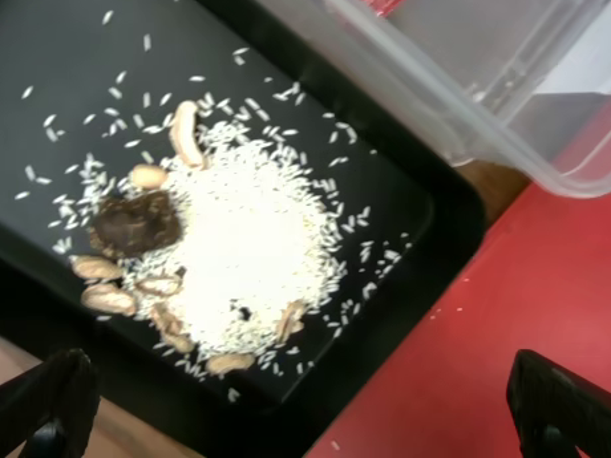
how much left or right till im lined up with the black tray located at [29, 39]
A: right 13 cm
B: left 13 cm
B
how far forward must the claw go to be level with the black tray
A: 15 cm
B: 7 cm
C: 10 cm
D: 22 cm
A
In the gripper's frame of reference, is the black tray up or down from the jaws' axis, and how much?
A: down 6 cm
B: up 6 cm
B
